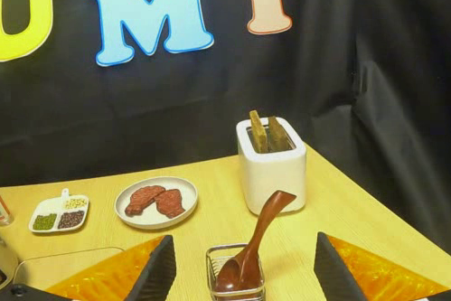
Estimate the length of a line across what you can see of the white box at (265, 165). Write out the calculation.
Actual span: about 12.6 cm
Edge pixels: (240, 167), (305, 162)
Apparent span = sqrt((305 - 240)^2 + (167 - 162)^2) = 65 px
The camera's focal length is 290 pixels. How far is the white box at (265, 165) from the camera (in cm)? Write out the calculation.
Distance from the camera = focal length * actual span / apparent span = 290 * 12.6 / 65 = 56.2 cm
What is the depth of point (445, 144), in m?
0.759
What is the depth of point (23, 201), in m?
0.651
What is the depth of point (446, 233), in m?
0.737
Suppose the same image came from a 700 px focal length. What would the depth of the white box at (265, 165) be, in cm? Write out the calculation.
Distance from the camera = focal length * actual span / apparent span = 700 * 12.6 / 65 = 135.7 cm
